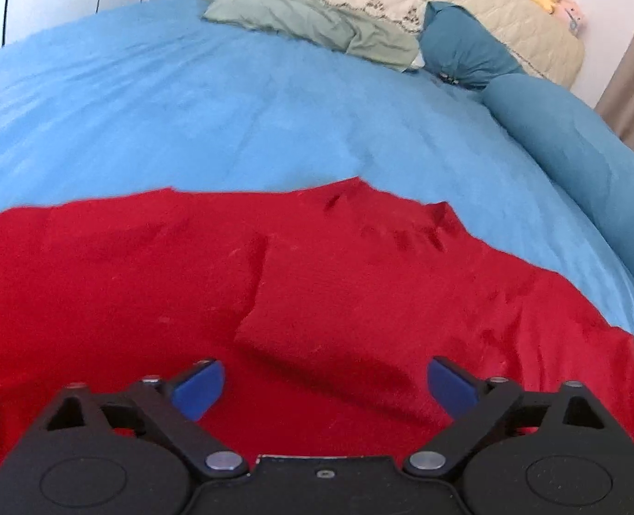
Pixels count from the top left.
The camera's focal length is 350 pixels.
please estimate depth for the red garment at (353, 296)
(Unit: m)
0.193
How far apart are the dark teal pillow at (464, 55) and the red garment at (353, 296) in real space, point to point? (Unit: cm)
134.7
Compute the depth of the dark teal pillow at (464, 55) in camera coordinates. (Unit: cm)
110.3
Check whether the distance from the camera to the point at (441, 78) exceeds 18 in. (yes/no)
yes
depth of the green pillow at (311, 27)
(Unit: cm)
86.5
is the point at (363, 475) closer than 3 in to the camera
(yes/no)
yes
